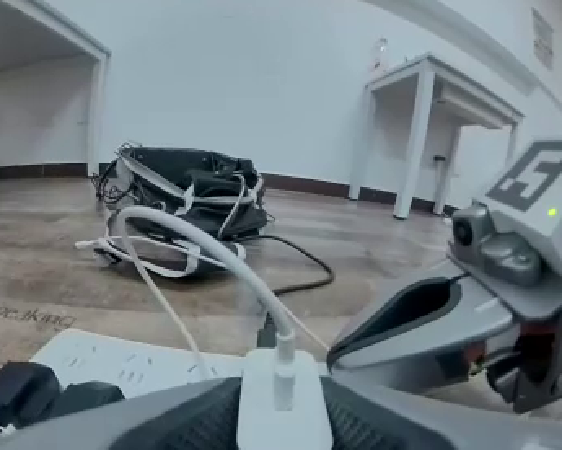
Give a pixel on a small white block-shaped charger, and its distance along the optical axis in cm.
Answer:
column 284, row 413, 7.2cm
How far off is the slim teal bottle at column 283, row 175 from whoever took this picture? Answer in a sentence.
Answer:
This photo doesn't show any slim teal bottle.
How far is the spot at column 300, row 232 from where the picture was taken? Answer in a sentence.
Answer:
The camera is separated from the spot at column 300, row 232 by 61.3cm.
